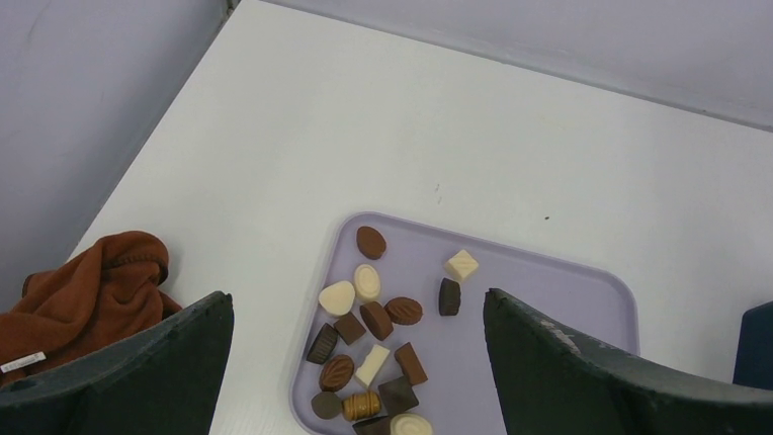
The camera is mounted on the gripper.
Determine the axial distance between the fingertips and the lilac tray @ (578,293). 16.0 cm
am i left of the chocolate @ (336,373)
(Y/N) N
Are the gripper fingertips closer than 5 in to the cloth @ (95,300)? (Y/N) N
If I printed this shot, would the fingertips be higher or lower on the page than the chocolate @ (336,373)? higher
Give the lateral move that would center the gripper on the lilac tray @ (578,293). right by 22.2 cm
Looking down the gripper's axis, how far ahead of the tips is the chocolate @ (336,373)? 7.0 cm
